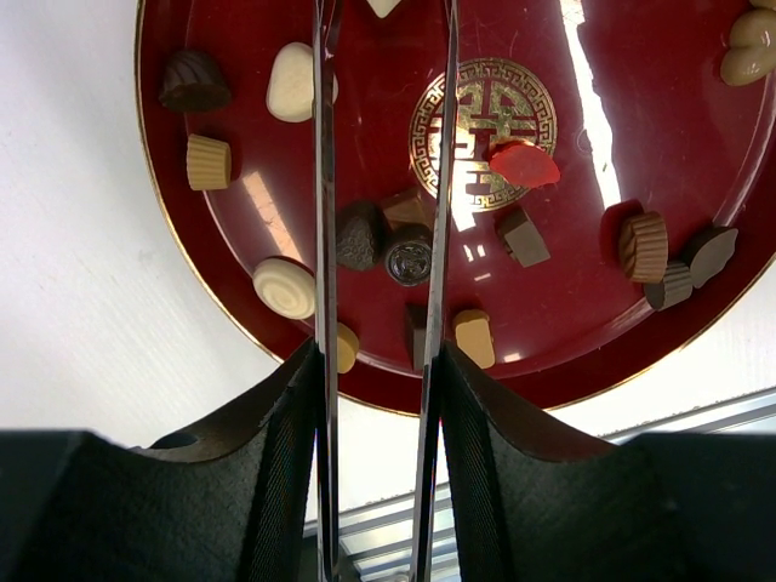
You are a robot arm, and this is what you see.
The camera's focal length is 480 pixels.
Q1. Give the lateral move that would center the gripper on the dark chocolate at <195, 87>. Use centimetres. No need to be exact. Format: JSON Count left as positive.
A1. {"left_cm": 8}

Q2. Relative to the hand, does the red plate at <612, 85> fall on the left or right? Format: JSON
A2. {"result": "right"}

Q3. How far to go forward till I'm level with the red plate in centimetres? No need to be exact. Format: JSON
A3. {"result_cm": 13}

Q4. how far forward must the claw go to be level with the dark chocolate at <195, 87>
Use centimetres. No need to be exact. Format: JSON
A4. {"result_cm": 11}

